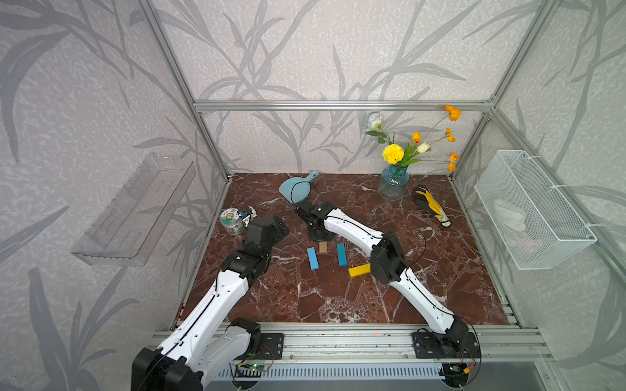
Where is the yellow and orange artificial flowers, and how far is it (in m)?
(394, 153), 0.890 m
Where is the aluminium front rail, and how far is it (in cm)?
(348, 343), 76.7 cm
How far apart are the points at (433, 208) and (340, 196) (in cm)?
41.8
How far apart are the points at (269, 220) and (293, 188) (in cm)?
24.4
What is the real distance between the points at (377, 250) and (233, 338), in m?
0.419
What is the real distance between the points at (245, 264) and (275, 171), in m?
0.780
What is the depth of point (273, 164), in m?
1.230
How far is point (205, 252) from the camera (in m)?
0.966
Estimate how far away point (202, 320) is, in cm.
44.7
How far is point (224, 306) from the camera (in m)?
0.483
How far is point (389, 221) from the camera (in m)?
1.063
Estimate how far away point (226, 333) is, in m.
0.609
